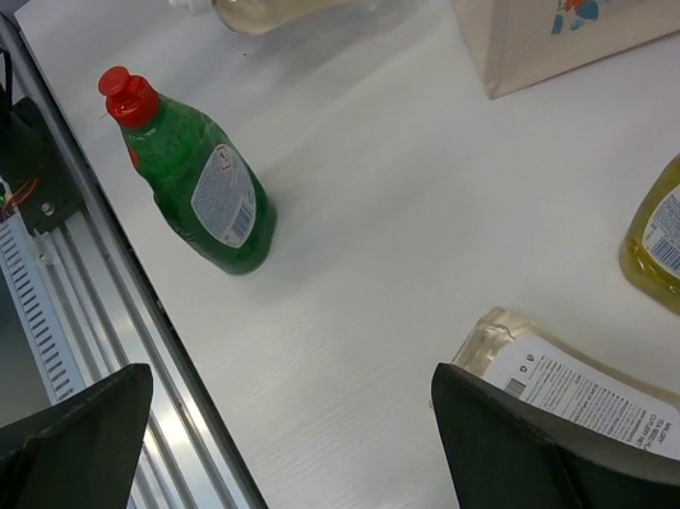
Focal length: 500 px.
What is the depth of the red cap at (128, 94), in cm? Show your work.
True size ≈ 2.9 cm
Edge pixels: (110, 113), (144, 79)
Apparent size = √((144 − 110)² + (113 − 79)²) = 48 px
Depth = focal length × true size ÷ apparent size = 500 × 2.9 ÷ 48 = 30.2 cm
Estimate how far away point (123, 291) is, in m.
0.496
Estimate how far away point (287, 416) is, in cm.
40.6
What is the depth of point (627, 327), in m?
0.354
